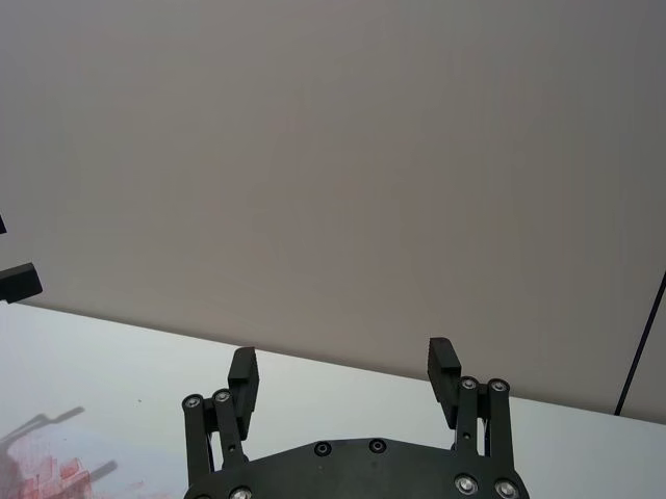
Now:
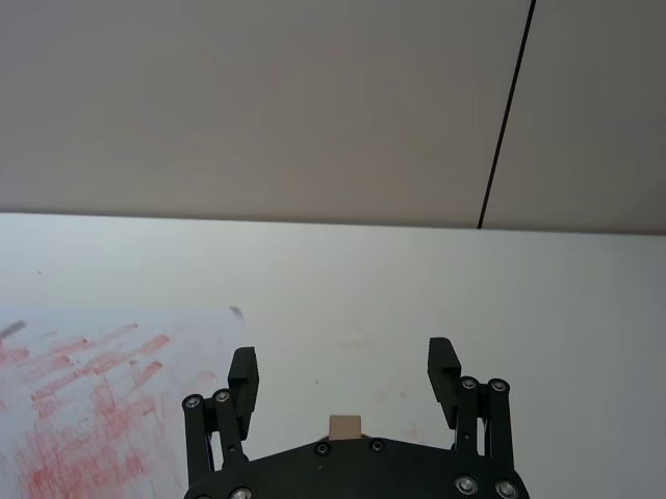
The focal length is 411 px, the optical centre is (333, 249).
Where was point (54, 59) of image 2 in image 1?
[191, 198]
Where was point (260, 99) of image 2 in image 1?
[377, 250]
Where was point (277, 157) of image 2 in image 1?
[386, 306]
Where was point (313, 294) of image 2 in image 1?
hidden
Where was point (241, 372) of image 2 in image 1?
on the gripper
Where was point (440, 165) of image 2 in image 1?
[575, 338]
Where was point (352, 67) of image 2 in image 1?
[480, 229]
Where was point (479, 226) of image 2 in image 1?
[621, 411]
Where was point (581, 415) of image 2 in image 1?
out of view
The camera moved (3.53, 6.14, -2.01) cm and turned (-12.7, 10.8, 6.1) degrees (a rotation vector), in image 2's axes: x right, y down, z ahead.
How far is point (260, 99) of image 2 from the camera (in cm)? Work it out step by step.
Same point in image 1: (377, 250)
Lens distortion: small
With the camera's turn undone = (377, 250) rotated by (12.7, -10.8, -6.1) degrees = (294, 157)
Parallax in y = 157 - 99 = 58 px
Pixels from centre = 157 - 249 = -92 px
Depth = (focal length * move down - pixels from centre * move ahead) / parallax = (411 * 6.14 - (-92) * (-2.01)) / 58 = (2523.54 - 184.92) / 58 = 2338.62 / 58 = 40.3 cm
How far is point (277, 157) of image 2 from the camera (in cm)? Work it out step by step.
Same point in image 1: (386, 306)
Lens distortion: small
With the camera's turn undone = (386, 306) rotated by (12.7, -10.8, -6.1) degrees = (309, 213)
Parallax in y = 213 - 157 = 56 px
Pixels from centre = 213 - 249 = -36 px
Depth = (focal length * move down - pixels from centre * move ahead) / parallax = (411 * 6.14 - (-36) * (-2.01)) / 56 = (2523.54 - 72.36) / 56 = 2451.18 / 56 = 43.8 cm
